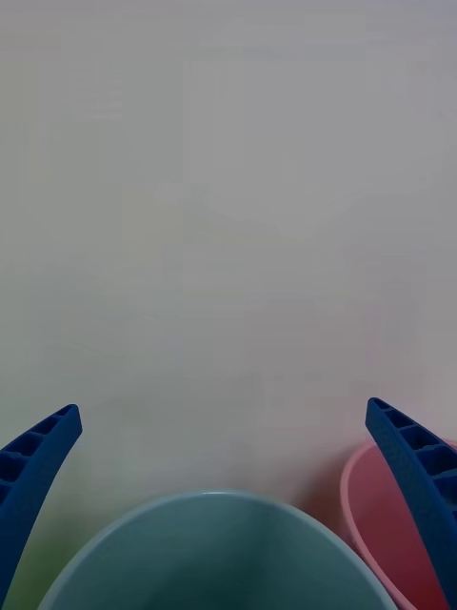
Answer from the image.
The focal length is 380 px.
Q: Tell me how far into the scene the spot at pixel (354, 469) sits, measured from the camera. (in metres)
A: approximately 0.268m
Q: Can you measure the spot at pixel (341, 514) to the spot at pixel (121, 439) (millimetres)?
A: approximately 140mm
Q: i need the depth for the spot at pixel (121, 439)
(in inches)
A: approximately 8.8in
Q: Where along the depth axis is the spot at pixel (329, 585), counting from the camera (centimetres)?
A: approximately 20.2cm
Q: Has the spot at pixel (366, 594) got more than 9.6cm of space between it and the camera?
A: yes
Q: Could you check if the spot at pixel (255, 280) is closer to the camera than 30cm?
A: yes
